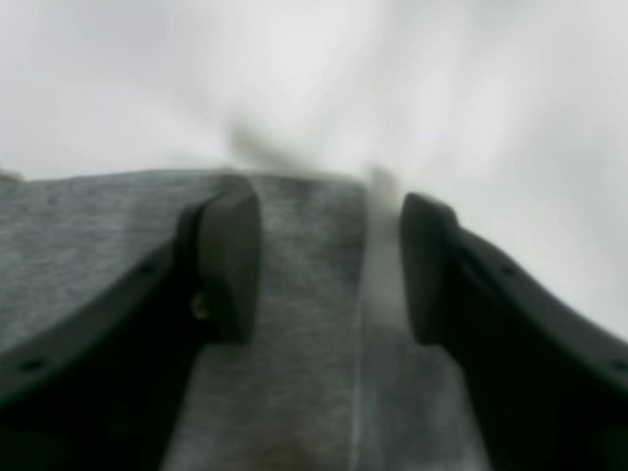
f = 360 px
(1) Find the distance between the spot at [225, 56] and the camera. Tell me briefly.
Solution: Depth: 4.6 inches.
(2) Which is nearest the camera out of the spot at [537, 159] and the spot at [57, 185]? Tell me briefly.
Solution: Going with the spot at [537, 159].
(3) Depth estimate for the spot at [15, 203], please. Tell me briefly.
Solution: About 5.0 inches from the camera.
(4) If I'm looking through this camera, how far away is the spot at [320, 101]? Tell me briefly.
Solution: 4.5 inches from the camera.
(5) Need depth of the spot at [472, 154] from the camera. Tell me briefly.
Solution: 4.3 inches.
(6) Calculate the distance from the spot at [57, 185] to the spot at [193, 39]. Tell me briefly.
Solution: Somewhere around 2.7 inches.
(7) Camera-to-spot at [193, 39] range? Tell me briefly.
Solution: Roughly 4.6 inches.
